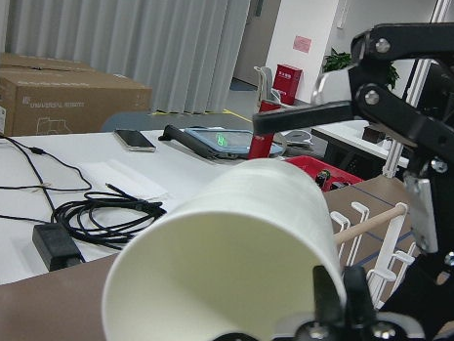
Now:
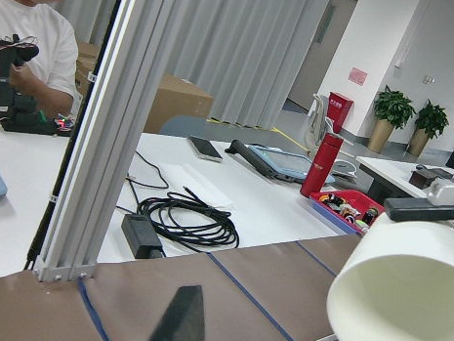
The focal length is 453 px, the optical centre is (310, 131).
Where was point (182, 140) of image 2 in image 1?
[107, 135]
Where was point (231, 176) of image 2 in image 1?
[167, 164]
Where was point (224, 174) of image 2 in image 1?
[157, 163]
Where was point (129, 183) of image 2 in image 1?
[43, 191]
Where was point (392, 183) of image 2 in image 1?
[345, 142]
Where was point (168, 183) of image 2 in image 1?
[91, 183]
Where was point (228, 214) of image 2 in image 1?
[160, 204]
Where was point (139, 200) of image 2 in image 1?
[54, 208]
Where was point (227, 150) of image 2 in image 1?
[160, 138]
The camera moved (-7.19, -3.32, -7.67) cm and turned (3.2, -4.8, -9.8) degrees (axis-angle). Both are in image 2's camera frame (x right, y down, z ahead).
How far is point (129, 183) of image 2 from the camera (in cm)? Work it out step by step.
Match in image 1: (43, 191)
Lens distortion: small
Without the rotation = (43, 191) rotated by (-3.2, 4.8, 9.8) degrees = (82, 172)
Shift in x = 82 − 129 = -47 px
Pixels from centre = 82 − 310 = -228 px
Depth = (focal length × move right − pixels from centre × move ahead) ÷ shift = (453 × (-7.19) − (-228) × (-7.67)) ÷ (-47) = (-3257.07 − 1748.76) ÷ (-47) = -5005.83 ÷ (-47) = 106.5 cm
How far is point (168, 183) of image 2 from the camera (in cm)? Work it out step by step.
Match in image 1: (91, 183)
Lens distortion: small
Without the rotation = (91, 183) rotated by (-3.2, 4.8, 9.8) degrees = (127, 173)
Shift in x = 127 − 168 = -41 px
Pixels from centre = 127 − 310 = -183 px
Depth = (focal length × move right − pixels from centre × move ahead) ÷ shift = (453 × (-7.19) − (-183) × (-7.67)) ÷ (-41) = (-3257.07 − 1403.61) ÷ (-41) = -4660.68 ÷ (-41) = 113.7 cm
